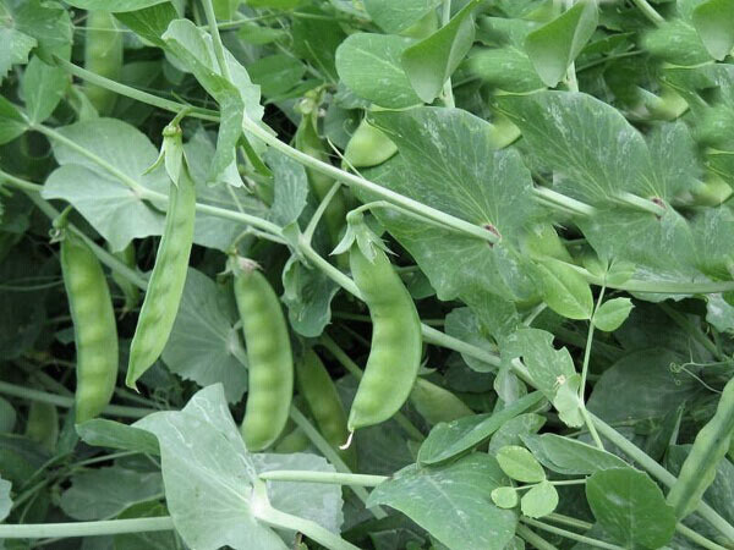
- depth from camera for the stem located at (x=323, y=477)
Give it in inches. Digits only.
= 18.6
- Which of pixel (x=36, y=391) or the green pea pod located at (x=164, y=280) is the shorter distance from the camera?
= green pea pod located at (x=164, y=280)
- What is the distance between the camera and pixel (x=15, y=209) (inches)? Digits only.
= 25.6
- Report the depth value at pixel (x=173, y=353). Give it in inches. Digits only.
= 23.8
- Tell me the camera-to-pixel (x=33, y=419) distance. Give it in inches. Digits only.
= 26.3
